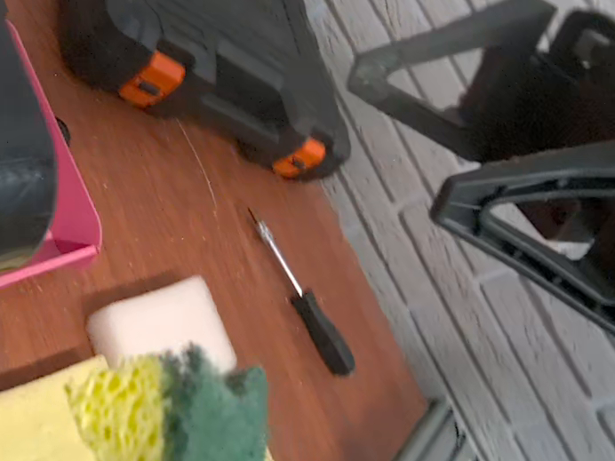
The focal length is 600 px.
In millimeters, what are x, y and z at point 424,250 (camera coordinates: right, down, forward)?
(133, 20, 804)

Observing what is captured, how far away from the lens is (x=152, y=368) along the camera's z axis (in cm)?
10.4

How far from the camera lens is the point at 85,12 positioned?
0.448 meters

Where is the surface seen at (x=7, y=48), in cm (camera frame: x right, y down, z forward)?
(-9.5, -5.4, 17.1)

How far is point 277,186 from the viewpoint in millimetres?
688

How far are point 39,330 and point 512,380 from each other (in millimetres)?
592

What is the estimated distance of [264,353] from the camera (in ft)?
1.787

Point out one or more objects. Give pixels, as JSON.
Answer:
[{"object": "sponge", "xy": [208, 425]}]

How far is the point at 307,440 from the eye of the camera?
0.548m

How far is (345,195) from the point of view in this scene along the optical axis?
2.733 ft

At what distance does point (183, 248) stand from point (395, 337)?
0.358 m

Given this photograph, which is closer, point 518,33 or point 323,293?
point 518,33

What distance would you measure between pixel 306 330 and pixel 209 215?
14.9cm

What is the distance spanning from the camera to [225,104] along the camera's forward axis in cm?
56.1

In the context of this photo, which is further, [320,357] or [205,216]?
[320,357]

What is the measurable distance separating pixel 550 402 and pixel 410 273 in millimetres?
192

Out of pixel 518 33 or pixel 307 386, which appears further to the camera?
pixel 307 386

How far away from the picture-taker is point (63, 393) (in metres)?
0.328
